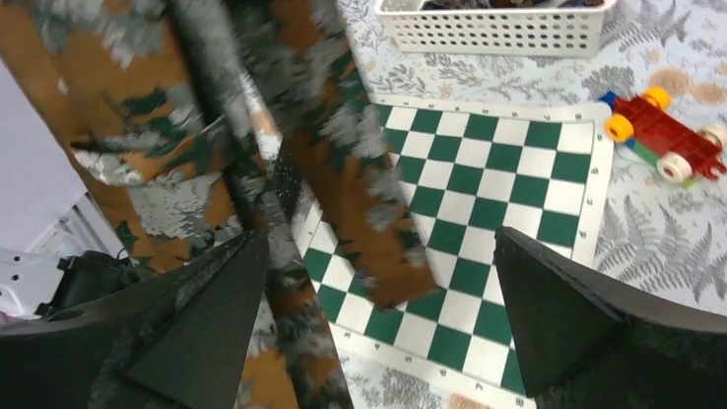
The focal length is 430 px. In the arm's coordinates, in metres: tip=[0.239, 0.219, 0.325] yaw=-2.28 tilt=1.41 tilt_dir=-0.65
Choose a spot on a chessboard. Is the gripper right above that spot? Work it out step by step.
Chessboard: pixel (501, 165)
Where the gripper would land: (499, 359)
Gap right in the picture ≈ 0.032 m
Gap up in the picture ≈ 0.212 m
Picture right, in the arm's axes = (cos(yaw), sin(yaw)) = (cos(-2.28), sin(-2.28)) = (-0.651, -0.759)
Picture up, in the arm's axes = (-sin(yaw), cos(yaw)) = (0.759, -0.651)
Move = gap right × picture right + gap up × picture up = 0.032 × (-0.651, -0.759) + 0.212 × (0.759, -0.651) = (0.140, -0.162) m
Target = tip + move = (0.239, 0.219) + (0.140, -0.162) = (0.379, 0.057) m
Length of the move = √(0.140² + (-0.162)²) = 0.214 m
Lined up (within 0.02 m)? 0.214 ≥ 0.02, so no
